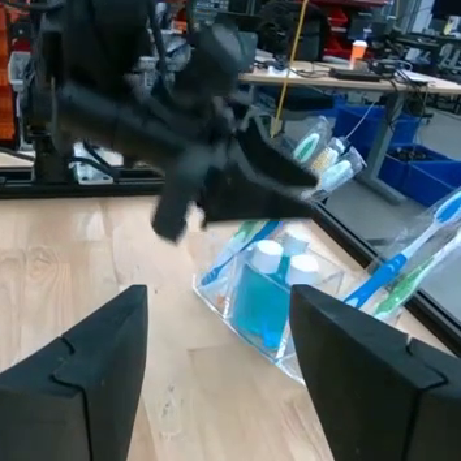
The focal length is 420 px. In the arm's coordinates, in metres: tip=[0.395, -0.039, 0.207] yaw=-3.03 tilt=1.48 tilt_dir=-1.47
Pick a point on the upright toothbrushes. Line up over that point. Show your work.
Upright toothbrushes: pixel (406, 287)
Where the gripper would land: below the picture
Error right in the picture ≈ 0.170 m
Error up in the picture ≈ 0.174 m
Picture right, in the arm's axes = (cos(yaw), sin(yaw)) = (cos(-3.03), sin(-3.03)) = (-0.994, -0.111)
Picture up, in the arm's axes = (-sin(yaw), cos(yaw)) = (0.111, -0.994)
Move = error right · picture right + error up · picture up = 0.170 · (-0.994, -0.111) + 0.174 · (0.111, -0.994) = (-0.150, -0.192) m
New position = tip + move = (0.395, -0.039) + (-0.150, -0.192) = (0.245, -0.231) m
Distance to move = √((-0.150)² + (-0.192)²) = 0.244 m
Lined up before the move (within 0.02 m)? 0.244 ≥ 0.02, so no
